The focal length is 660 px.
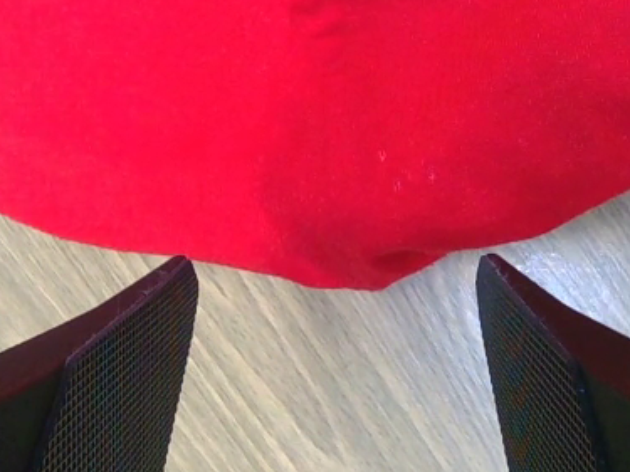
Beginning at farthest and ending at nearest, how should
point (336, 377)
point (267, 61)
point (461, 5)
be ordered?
point (336, 377), point (267, 61), point (461, 5)

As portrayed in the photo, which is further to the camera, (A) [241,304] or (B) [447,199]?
(A) [241,304]

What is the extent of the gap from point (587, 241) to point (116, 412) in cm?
11.9

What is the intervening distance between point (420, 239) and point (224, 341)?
0.09 metres

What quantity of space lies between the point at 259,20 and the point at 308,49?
1.6 cm

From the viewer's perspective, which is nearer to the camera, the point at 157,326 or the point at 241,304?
the point at 157,326

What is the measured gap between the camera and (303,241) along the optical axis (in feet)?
0.59

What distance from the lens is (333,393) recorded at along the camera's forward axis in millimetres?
213

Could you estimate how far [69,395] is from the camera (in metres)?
0.09

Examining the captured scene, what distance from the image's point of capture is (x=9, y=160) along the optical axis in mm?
219

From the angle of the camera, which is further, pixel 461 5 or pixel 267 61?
pixel 267 61

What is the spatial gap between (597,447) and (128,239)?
165 millimetres

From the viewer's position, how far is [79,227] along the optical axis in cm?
21.7

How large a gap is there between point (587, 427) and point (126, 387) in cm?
7.0

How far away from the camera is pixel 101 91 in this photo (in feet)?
0.65

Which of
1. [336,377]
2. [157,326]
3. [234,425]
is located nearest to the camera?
[157,326]

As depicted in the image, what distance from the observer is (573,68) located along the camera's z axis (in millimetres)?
138

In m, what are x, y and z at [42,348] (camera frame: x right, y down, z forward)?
(-0.039, 0.016, 0.099)

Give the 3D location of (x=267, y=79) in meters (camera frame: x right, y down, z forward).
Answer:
(-0.012, -0.042, 0.174)

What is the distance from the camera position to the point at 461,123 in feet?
0.50

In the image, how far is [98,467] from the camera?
9.9cm

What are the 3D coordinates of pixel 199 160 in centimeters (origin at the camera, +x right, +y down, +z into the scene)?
(-3.3, -2.2, 19.1)

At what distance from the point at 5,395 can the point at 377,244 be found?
104 millimetres
